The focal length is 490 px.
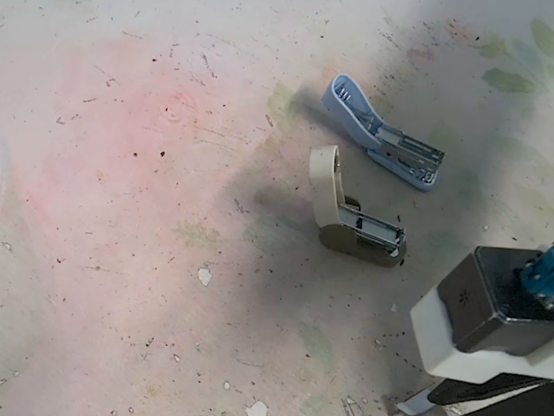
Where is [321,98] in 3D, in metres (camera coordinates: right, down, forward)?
(0.031, -0.081, 0.463)

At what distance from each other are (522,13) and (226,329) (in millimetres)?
463

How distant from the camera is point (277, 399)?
1.012ft

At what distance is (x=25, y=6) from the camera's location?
1.378 ft

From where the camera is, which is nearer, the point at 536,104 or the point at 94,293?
the point at 94,293

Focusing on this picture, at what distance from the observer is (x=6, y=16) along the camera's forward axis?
409 millimetres

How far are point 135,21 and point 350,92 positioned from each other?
0.627 feet

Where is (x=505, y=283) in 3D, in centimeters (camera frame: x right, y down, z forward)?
(7.7, 2.7, 19.6)

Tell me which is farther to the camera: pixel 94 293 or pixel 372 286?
pixel 372 286

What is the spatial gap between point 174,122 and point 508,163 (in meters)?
0.287

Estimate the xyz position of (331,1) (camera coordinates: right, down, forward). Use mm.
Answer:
(41, -176, 537)

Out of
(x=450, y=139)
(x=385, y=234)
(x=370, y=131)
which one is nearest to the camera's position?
(x=385, y=234)

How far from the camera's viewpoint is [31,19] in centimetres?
41.4

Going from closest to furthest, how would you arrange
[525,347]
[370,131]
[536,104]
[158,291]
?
[525,347] → [158,291] → [370,131] → [536,104]

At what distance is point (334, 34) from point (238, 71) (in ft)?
0.356

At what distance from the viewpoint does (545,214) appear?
1.539 ft

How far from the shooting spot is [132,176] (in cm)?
36.3

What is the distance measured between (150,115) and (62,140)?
0.073 m

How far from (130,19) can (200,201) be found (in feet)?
0.594

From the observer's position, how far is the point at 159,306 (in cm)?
31.6

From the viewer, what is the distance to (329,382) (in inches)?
12.85

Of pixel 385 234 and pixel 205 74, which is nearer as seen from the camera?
pixel 385 234

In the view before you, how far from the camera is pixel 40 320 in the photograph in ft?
0.932
